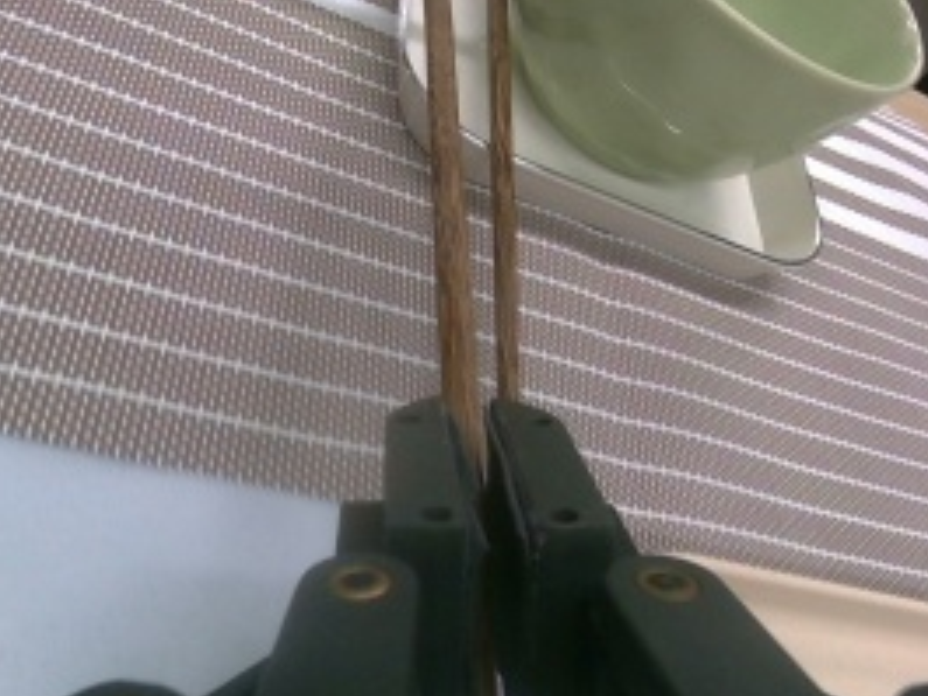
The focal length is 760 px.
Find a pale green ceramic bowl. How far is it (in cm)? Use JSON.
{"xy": [691, 89], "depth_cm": 19.0}
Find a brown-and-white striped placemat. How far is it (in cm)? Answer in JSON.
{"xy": [47, 218], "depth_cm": 15.7}
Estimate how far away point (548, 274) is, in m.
0.211
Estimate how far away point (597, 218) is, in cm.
22.4
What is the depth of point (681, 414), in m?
0.208
